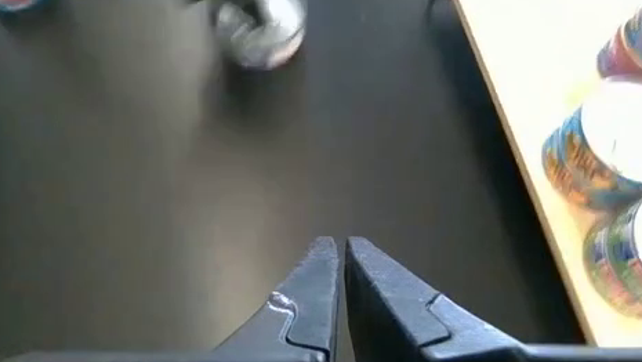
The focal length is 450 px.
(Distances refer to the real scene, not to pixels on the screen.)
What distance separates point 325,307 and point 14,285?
0.43m

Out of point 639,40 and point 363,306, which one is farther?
point 639,40

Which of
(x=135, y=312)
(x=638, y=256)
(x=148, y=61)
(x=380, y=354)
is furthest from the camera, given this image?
(x=148, y=61)

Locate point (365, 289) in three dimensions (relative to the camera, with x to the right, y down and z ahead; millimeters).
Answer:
(8, 20, 82)

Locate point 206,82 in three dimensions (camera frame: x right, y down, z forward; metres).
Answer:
(-0.121, -0.104, 0.470)

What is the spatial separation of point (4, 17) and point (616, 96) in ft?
2.03

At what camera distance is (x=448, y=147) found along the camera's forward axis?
445 mm

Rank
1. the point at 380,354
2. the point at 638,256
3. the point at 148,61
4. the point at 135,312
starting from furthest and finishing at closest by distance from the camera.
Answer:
the point at 148,61 > the point at 135,312 > the point at 638,256 > the point at 380,354

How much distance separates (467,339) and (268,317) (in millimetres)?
28

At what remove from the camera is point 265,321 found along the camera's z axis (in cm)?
6.5

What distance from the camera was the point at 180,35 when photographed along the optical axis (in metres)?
0.49

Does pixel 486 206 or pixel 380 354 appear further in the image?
pixel 486 206

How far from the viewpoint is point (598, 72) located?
1.398 ft

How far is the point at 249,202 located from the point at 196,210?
5.0 centimetres

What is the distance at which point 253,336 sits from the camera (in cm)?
6.1

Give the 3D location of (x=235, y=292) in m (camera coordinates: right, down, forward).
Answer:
(-0.075, 0.097, 0.389)

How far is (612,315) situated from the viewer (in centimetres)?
34.4

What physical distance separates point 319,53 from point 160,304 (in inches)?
11.77

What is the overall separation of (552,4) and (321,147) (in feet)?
0.90

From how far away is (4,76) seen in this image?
0.47 metres

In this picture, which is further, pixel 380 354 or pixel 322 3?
pixel 322 3

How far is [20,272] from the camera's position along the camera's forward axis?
39.1 centimetres

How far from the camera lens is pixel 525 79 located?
42.5 cm
